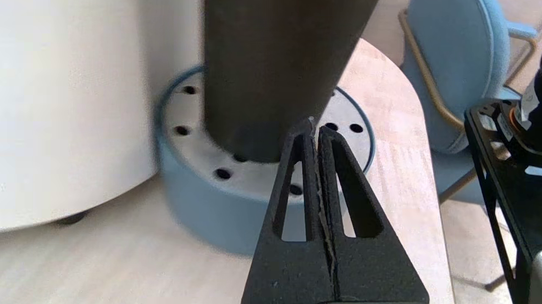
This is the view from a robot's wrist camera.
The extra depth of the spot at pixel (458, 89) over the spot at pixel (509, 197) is 0.305 m.
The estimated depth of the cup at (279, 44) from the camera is 0.128 m.
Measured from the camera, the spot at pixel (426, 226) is 0.237 m away.
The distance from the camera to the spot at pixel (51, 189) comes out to 0.173 m.
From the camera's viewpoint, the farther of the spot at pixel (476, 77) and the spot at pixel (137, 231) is the spot at pixel (476, 77).
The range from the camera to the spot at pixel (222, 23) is 0.132 m.
